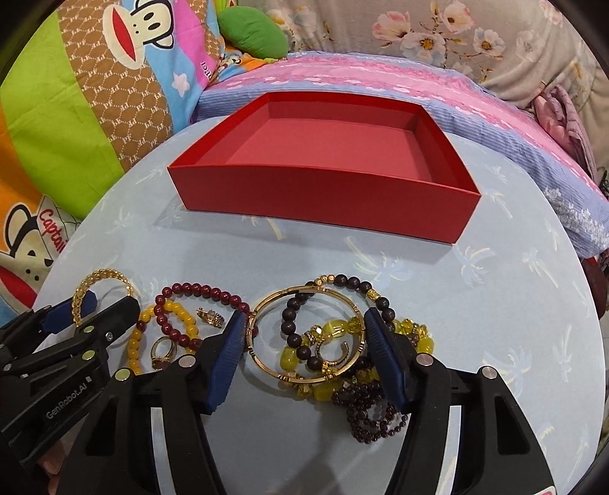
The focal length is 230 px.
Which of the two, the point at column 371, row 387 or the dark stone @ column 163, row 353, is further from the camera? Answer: The dark stone @ column 163, row 353
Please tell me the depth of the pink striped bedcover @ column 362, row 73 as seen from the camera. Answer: 48 cm
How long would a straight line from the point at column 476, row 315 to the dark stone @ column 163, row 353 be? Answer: 21 cm
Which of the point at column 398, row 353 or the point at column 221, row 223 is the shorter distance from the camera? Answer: The point at column 398, row 353
